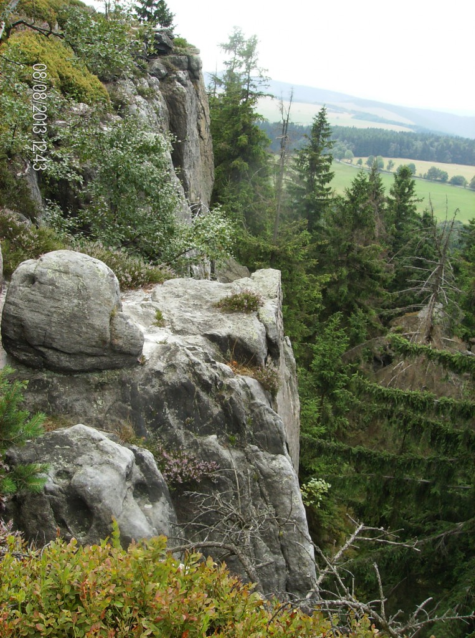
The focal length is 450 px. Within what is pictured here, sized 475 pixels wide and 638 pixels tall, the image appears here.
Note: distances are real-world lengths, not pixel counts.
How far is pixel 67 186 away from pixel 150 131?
3.33 meters

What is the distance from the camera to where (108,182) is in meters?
13.8

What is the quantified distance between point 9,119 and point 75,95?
232 inches

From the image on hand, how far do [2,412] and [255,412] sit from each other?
410 centimetres

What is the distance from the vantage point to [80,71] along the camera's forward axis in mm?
18422

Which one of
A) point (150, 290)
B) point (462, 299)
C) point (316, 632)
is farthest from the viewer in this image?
point (462, 299)

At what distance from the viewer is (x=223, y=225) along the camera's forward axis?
15375mm

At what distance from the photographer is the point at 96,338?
7.23 metres

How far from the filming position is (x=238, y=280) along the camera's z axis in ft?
41.4

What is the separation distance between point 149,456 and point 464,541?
981 centimetres

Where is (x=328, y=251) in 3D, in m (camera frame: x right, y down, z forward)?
(5.62, -4.17, 28.08)

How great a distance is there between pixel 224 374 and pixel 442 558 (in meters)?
8.95

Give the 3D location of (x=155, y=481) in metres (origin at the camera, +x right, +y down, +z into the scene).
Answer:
(-1.16, 2.31, 6.46)

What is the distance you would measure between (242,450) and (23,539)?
3503mm

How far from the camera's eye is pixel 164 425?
736 cm

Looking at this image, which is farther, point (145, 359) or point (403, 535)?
point (403, 535)

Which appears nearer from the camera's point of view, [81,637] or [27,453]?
[81,637]

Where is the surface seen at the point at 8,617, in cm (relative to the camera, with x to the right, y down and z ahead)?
(-162, 211, 321)

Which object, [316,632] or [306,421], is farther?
[306,421]

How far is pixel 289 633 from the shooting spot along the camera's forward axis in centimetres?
373

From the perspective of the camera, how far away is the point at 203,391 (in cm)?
775

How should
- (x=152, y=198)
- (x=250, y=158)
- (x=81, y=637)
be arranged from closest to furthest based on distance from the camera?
(x=81, y=637) → (x=152, y=198) → (x=250, y=158)

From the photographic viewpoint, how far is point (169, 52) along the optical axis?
30.0 metres
